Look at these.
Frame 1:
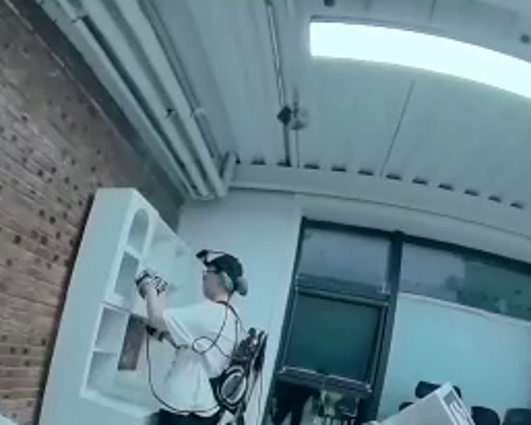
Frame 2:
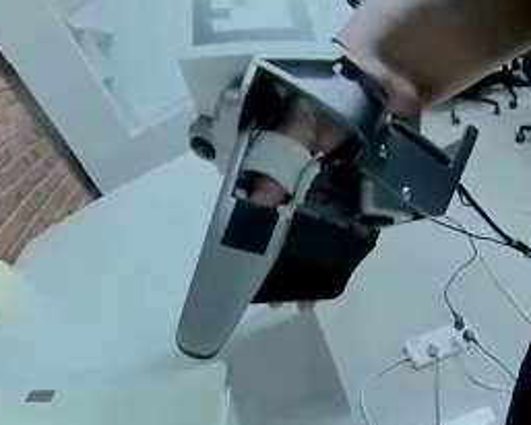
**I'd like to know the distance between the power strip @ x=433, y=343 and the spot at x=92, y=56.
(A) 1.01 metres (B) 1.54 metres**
B

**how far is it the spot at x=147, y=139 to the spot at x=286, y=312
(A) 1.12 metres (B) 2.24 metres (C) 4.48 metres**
A

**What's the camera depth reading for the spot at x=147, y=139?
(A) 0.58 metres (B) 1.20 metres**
B

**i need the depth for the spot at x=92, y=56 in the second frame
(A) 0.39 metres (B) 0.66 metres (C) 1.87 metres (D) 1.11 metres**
D

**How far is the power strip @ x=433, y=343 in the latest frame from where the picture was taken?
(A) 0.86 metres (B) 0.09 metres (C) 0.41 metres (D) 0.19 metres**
A

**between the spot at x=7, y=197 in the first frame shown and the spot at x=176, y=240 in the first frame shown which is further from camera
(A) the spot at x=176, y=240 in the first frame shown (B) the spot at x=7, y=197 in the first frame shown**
A

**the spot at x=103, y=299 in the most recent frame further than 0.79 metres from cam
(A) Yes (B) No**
B

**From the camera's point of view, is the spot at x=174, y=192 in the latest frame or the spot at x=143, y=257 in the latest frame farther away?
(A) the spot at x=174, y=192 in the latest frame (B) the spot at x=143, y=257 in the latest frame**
A

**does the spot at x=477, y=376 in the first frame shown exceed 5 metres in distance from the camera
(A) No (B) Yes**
A

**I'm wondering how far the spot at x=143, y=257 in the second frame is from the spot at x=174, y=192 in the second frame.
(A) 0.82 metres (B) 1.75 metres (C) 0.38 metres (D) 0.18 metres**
D

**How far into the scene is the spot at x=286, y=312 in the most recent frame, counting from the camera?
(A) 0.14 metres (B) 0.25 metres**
B

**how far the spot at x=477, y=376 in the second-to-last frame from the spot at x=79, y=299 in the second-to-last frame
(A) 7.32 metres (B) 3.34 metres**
B

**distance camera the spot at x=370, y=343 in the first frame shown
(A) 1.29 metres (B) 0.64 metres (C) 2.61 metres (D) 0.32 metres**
C

